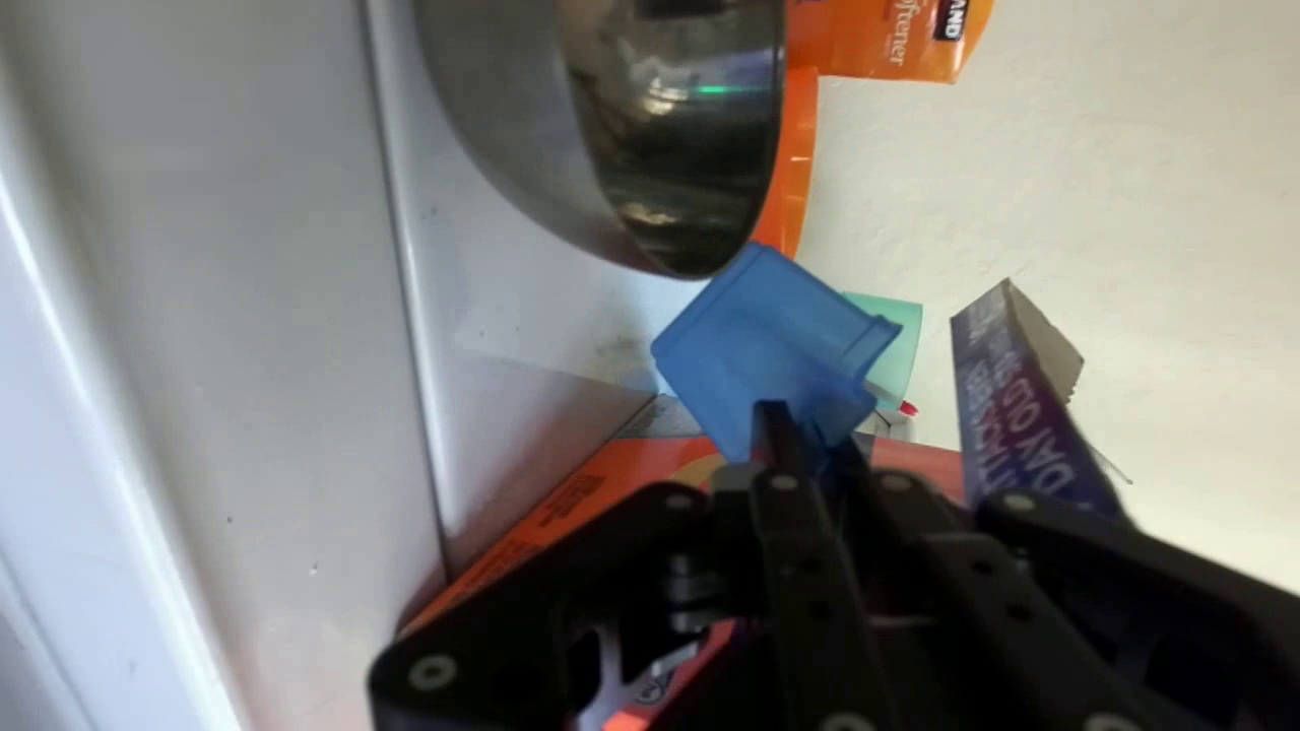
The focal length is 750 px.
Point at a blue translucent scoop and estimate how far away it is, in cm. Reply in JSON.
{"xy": [762, 351], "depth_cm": 18.4}
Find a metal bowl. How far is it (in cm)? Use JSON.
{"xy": [674, 133], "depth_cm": 19.9}
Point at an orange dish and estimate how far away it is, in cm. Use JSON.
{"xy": [799, 174], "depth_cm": 46.2}
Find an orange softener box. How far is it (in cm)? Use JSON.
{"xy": [885, 39], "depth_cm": 43.4}
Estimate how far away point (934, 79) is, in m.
0.44
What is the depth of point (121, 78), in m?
0.11
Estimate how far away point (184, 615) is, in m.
0.14
